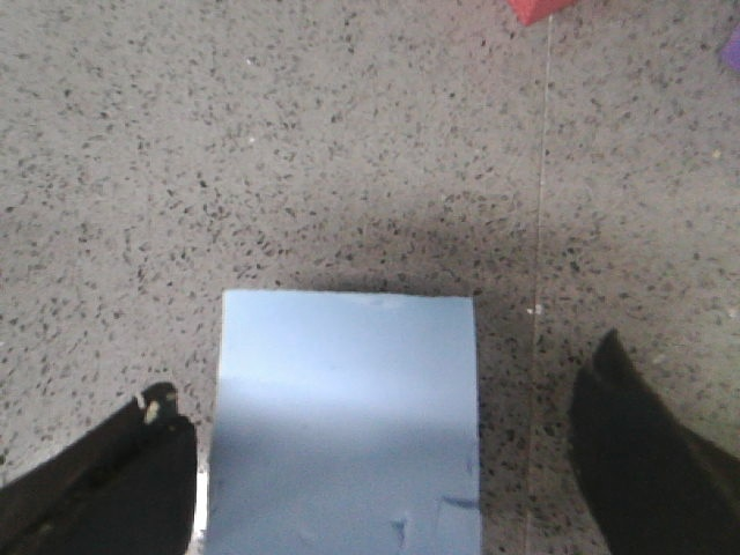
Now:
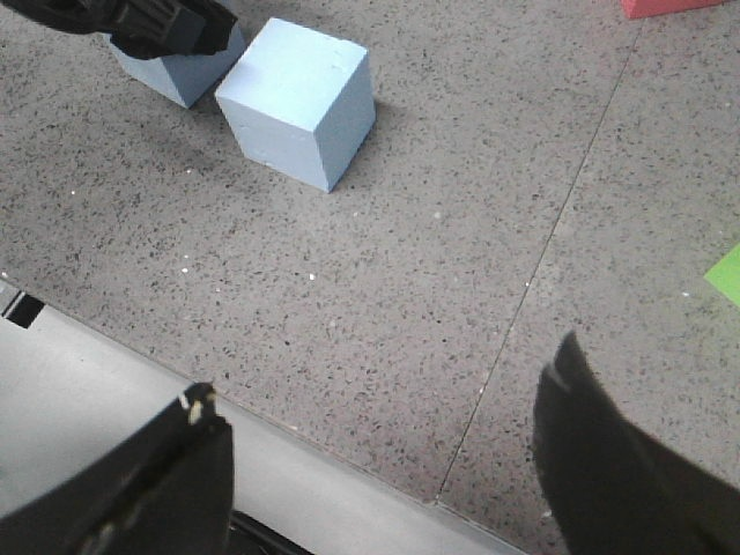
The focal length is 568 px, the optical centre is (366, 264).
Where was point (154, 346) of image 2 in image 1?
out of view
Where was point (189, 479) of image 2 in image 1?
on the gripper
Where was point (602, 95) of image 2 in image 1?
[525, 189]
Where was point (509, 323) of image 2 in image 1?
out of view
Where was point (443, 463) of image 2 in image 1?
out of view
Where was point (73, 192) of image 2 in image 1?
out of view
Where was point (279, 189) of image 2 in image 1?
out of view
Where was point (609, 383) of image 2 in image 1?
out of view
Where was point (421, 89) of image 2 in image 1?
[219, 261]
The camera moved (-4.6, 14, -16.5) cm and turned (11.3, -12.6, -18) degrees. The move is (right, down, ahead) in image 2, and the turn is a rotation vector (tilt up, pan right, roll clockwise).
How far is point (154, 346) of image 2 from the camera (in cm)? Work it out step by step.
In image 1: out of view, so can't triangulate
Depth: about 30.8 cm
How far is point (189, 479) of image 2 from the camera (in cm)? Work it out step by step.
In image 1: it moves with the camera, so can't triangulate
Depth: about 9.4 cm
